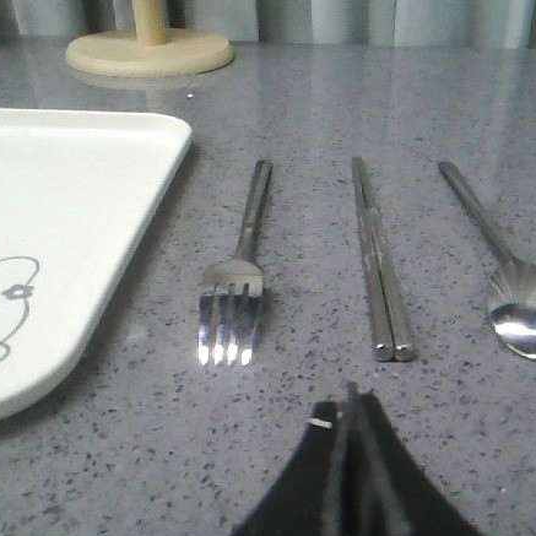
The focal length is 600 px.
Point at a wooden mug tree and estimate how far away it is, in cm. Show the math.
Pixel: (155, 49)
Opposite edges: (77, 38), (226, 38)
Size in the image = 226 - 77 = 149 px
True size ≈ 13.8 cm
Distance from the camera = focal length × true size / size in the image = 600 × 13.8 / 149 = 55.6 cm
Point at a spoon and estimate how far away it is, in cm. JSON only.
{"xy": [534, 312], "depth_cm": 24.6}
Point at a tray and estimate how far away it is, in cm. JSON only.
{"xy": [57, 190], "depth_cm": 32.2}
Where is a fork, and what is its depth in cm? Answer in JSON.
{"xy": [232, 288], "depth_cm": 23.1}
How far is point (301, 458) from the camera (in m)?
0.090
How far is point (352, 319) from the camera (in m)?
0.239
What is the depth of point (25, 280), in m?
0.252
